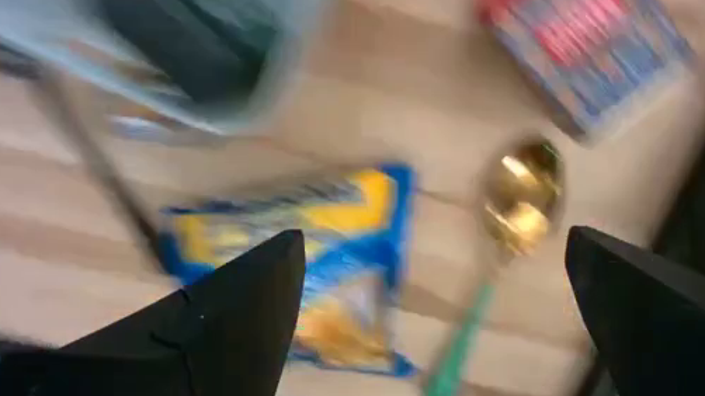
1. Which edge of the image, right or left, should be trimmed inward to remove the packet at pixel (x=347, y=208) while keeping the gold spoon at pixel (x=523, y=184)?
left
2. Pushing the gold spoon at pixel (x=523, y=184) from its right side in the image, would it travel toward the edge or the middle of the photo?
the middle
